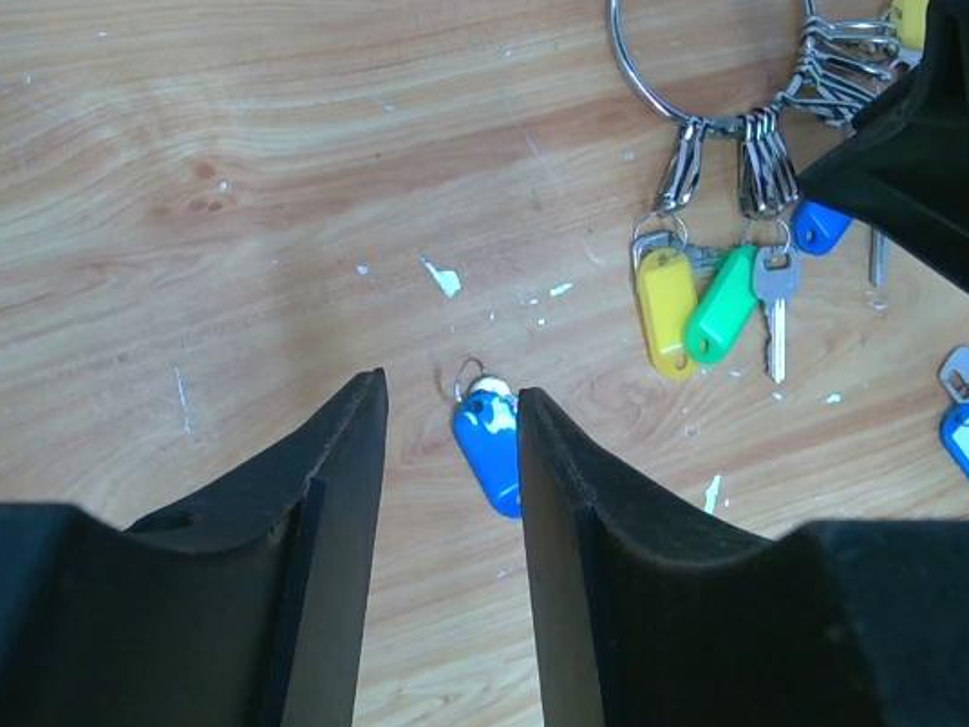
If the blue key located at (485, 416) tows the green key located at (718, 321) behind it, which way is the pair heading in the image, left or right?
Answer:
left
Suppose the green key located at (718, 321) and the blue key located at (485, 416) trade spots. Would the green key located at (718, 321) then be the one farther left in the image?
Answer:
yes
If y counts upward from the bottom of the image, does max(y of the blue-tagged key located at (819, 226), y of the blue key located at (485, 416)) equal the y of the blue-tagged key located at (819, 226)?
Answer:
yes
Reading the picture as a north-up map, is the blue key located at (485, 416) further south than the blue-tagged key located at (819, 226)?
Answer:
yes
